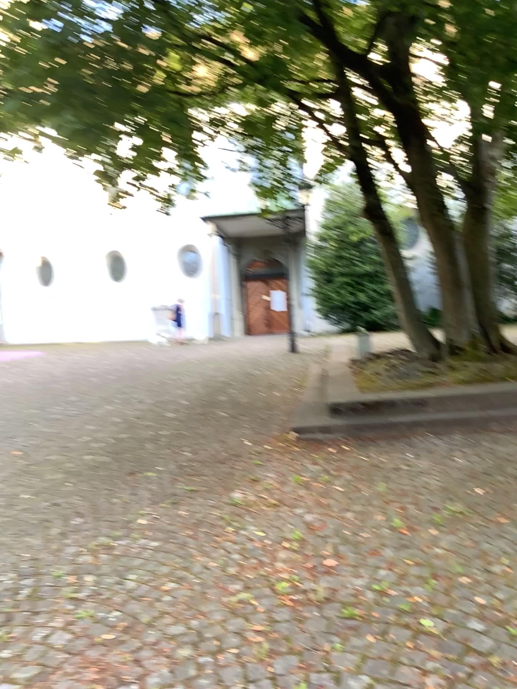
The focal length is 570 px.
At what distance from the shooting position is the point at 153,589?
265cm

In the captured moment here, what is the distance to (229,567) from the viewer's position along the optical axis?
281cm

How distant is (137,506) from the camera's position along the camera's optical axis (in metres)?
3.76

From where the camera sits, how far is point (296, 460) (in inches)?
180

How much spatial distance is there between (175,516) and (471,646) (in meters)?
1.97

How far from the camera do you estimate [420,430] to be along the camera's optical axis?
4.96 m

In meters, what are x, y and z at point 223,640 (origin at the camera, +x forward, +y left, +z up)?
(2.18, 0.13, -1.16)

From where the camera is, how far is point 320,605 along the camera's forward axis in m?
2.39

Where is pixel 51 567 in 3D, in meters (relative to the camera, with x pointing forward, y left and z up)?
(2.96, 1.07, -1.19)

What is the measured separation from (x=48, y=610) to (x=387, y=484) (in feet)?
7.23

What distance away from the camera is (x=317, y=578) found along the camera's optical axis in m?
2.62

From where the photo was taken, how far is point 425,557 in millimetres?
2725

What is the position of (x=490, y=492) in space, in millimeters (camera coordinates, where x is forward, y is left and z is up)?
(3492, -1420, -950)

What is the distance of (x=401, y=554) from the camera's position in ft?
9.11
